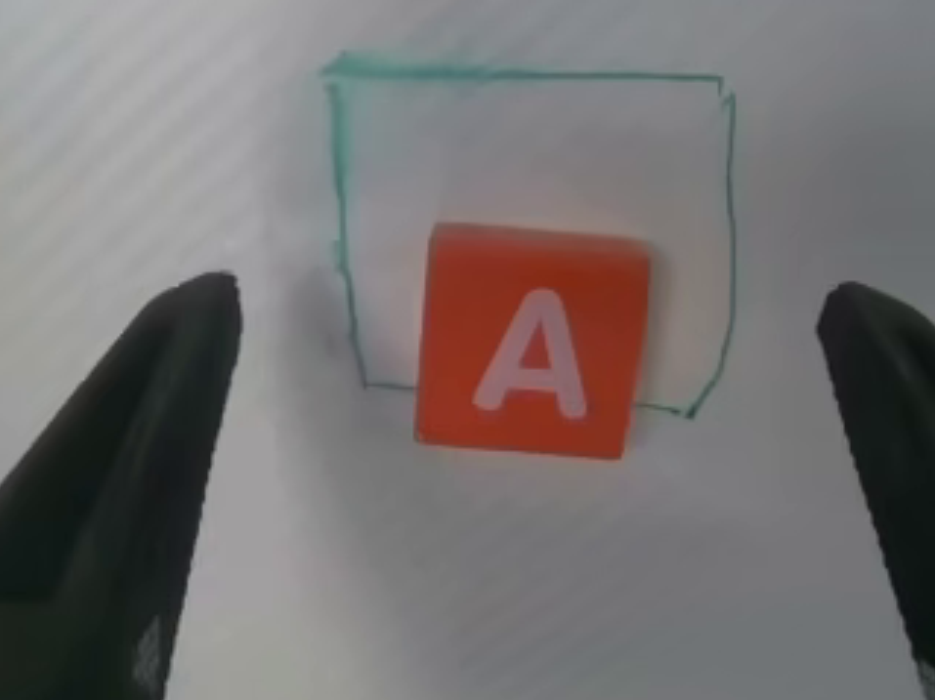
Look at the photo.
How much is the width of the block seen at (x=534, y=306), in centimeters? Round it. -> 3 cm
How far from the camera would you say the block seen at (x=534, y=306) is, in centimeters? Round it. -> 13 cm
